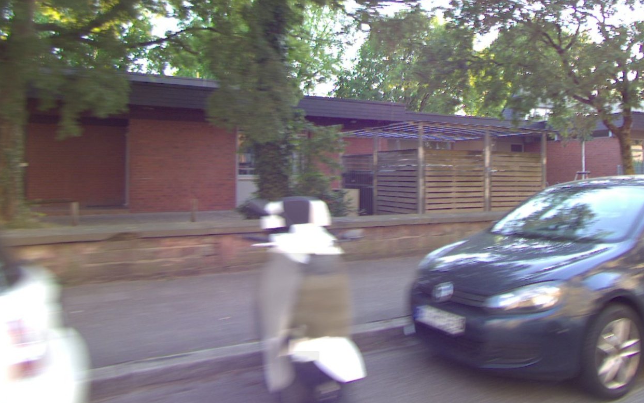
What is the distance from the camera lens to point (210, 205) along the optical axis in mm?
17268

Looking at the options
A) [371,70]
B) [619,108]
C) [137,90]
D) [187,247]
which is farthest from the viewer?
[371,70]

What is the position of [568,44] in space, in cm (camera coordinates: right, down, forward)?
(487, -297, 961)

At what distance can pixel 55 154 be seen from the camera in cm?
1813

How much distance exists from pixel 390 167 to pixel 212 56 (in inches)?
226

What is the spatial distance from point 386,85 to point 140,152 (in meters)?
27.8

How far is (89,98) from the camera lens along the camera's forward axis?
7.95 metres

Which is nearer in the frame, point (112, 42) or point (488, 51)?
point (112, 42)

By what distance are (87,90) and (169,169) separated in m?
9.76

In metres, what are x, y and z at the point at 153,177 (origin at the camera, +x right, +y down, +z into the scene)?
(-5.32, -0.76, 16.66)

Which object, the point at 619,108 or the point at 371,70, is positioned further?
the point at 371,70

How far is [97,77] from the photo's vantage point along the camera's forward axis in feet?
24.6

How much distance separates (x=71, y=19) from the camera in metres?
8.22

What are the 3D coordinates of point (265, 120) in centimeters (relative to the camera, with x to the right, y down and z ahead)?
(-88, -122, 797)

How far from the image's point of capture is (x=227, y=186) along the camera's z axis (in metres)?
17.7

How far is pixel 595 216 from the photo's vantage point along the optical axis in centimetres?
518

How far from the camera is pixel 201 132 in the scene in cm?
1722

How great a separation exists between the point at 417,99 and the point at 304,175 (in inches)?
1468

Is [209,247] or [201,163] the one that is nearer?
[209,247]

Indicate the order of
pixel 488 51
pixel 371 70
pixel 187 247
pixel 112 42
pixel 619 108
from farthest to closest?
1. pixel 371 70
2. pixel 488 51
3. pixel 619 108
4. pixel 112 42
5. pixel 187 247

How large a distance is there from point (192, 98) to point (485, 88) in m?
8.90

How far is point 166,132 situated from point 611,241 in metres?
15.1

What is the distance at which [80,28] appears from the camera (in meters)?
9.03
